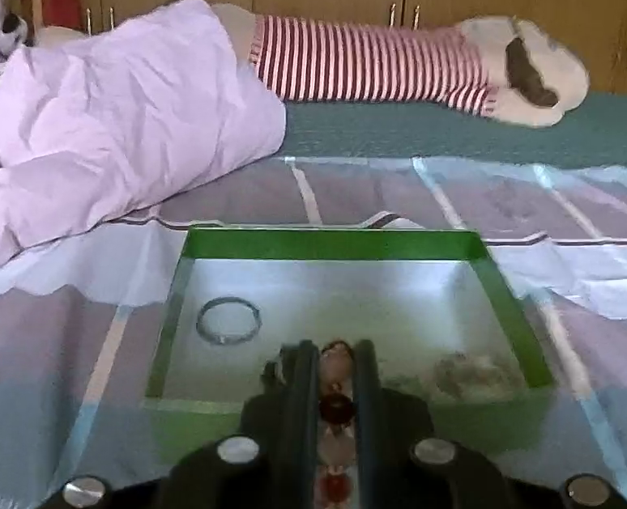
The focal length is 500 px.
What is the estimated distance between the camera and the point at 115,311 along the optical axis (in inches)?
17.69

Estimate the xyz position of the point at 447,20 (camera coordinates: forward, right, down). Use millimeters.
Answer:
(1165, 348, -609)

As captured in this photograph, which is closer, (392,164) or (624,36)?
(392,164)

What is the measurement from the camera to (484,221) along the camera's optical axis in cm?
61.7

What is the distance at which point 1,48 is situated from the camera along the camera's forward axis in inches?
26.37

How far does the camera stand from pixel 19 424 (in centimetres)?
32.4

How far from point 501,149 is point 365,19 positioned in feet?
1.82

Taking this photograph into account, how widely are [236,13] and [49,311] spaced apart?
2.511 feet

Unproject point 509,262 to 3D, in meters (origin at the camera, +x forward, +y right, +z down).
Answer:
(0.539, 0.223, 0.011)

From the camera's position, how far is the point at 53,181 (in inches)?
19.59

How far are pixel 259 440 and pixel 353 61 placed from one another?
0.99m

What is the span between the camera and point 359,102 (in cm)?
100.3

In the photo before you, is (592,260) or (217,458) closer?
(217,458)

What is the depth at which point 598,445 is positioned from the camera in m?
0.33

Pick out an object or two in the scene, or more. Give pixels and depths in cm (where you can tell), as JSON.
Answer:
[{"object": "thin silver bangle", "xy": [228, 320]}, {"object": "red-striped shirt", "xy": [381, 67], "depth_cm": 98.1}, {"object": "striped sheet", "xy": [24, 346], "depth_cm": 39.3}, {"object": "green mattress cover", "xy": [616, 136], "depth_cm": 95.0}, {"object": "crumpled pink pillow", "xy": [81, 136], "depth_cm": 54.0}]

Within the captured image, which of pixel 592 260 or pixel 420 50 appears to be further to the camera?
pixel 420 50

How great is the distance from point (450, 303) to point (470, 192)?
262 mm

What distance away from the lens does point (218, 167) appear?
2.149 ft
